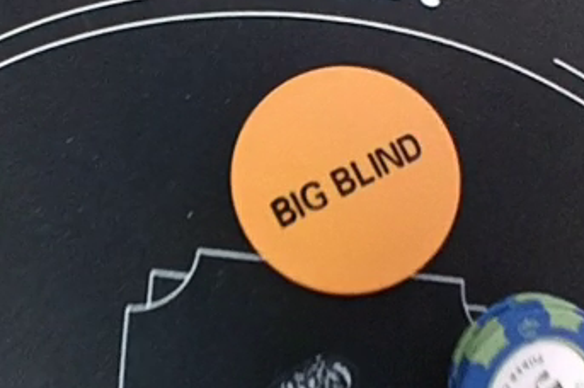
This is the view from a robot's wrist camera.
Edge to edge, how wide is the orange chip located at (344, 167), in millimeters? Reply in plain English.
In reality, the orange chip located at (344, 167) is 50 millimeters wide.

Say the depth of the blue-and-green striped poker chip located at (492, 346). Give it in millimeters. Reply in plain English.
The blue-and-green striped poker chip located at (492, 346) sits 114 millimeters from the camera.

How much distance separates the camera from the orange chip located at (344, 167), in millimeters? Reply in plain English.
The depth of the orange chip located at (344, 167) is 123 millimeters.

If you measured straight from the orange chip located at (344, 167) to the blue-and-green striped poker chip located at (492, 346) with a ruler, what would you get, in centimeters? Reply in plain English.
The actual distance between the orange chip located at (344, 167) and the blue-and-green striped poker chip located at (492, 346) is close to 4.9 centimeters.

